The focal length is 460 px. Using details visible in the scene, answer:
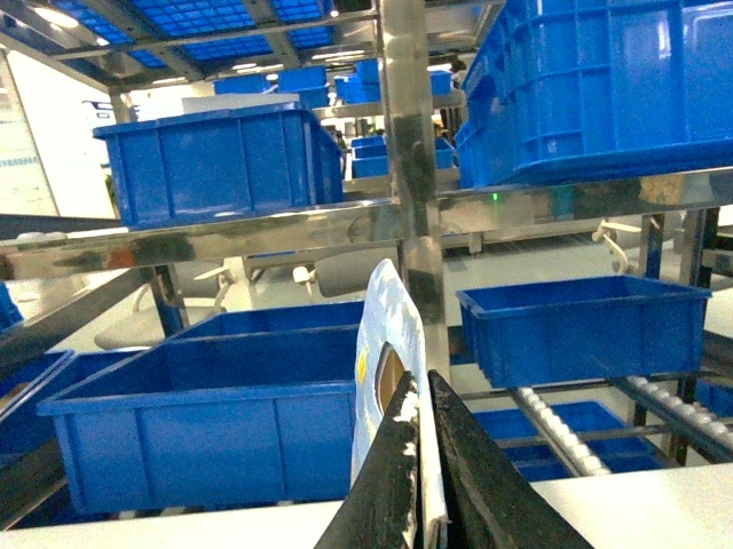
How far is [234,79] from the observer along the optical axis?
1072 millimetres

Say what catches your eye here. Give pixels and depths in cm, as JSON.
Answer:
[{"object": "flat pale-blue paper gift bag", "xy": [386, 379], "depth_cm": 14.7}]

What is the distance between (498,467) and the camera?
70 millimetres

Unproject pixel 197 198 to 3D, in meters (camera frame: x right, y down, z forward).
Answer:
(-0.295, -0.139, 0.737)

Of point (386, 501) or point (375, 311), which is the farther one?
point (375, 311)

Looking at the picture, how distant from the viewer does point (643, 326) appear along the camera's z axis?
0.938 meters

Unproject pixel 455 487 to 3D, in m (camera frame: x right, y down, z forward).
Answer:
(0.012, 0.033, 0.075)

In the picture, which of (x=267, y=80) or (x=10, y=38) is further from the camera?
(x=267, y=80)

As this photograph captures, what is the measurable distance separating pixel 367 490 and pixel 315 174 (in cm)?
73.3

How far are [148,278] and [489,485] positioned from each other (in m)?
1.279

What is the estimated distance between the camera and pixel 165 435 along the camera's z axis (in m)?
0.619

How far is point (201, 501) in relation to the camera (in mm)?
635

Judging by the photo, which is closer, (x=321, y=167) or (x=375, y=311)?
(x=375, y=311)

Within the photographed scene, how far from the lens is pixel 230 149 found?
717 mm

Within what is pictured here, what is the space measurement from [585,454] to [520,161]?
45.9cm

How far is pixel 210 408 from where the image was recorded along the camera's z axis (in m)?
0.608

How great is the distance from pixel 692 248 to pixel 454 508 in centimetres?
129.2

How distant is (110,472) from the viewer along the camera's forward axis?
63.2cm
